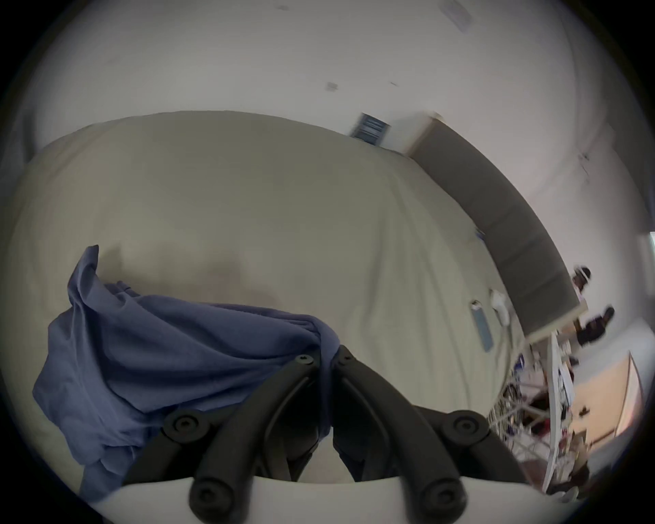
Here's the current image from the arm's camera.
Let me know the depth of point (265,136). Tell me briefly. About 42.2 cm.
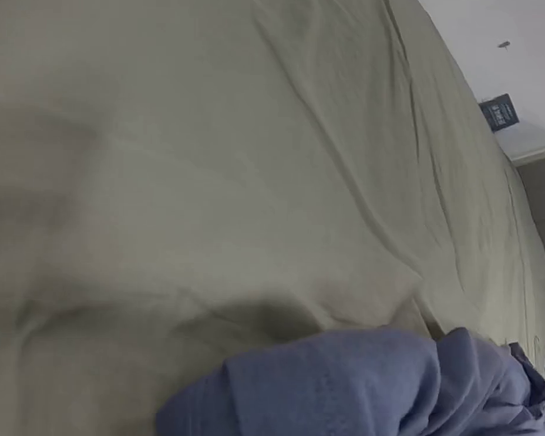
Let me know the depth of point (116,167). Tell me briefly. About 9.4 cm.
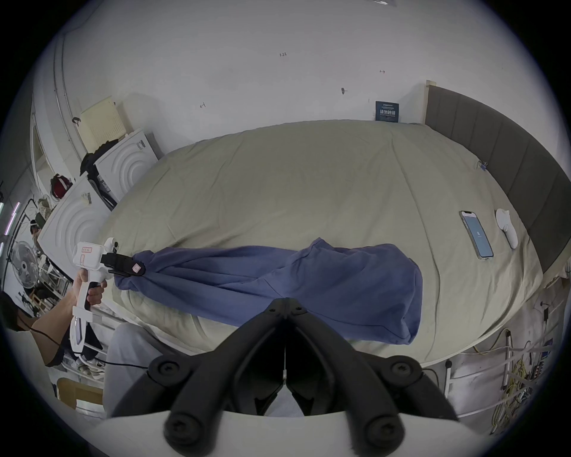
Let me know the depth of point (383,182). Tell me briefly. About 39.6 cm.
